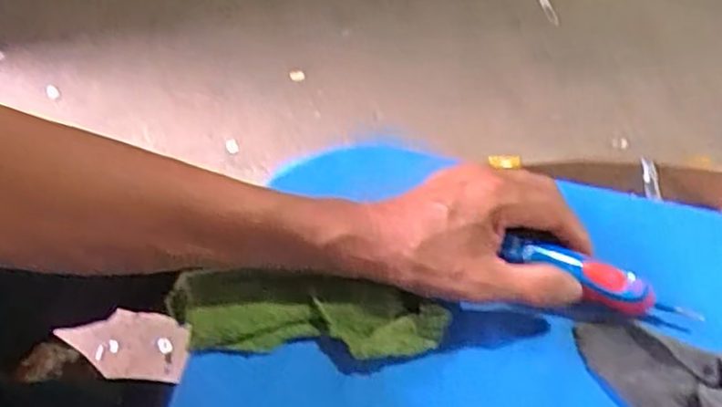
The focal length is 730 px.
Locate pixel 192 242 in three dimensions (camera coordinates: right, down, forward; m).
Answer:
(-0.094, 0.022, 0.403)

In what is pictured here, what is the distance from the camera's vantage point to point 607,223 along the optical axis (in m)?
0.49

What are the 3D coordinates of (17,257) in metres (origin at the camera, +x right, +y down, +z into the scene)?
(-0.182, 0.029, 0.385)

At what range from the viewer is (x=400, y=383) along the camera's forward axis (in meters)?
0.44

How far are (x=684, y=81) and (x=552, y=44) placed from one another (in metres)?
0.28

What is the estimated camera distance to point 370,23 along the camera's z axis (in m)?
1.61

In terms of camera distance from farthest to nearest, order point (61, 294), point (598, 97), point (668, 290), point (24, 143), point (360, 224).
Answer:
point (598, 97) > point (61, 294) > point (668, 290) > point (360, 224) > point (24, 143)

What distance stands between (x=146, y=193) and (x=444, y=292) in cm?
17.9

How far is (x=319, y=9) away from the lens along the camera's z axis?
1.62 metres

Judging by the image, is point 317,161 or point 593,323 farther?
point 317,161

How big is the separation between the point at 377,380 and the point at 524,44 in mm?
1252

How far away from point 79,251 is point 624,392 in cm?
32.8

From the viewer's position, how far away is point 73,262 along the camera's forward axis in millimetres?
395

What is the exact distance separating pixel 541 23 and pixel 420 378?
126.6 centimetres

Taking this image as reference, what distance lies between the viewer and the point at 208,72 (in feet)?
4.64

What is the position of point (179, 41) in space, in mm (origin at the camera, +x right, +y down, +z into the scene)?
(-379, -337, 1510)

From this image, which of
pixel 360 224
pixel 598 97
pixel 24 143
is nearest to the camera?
pixel 24 143

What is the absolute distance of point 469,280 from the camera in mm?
425

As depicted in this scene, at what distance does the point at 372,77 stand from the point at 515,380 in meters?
1.21

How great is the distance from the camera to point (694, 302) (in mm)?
479

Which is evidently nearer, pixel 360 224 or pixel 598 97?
pixel 360 224

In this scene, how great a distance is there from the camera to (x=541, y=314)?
0.47 meters
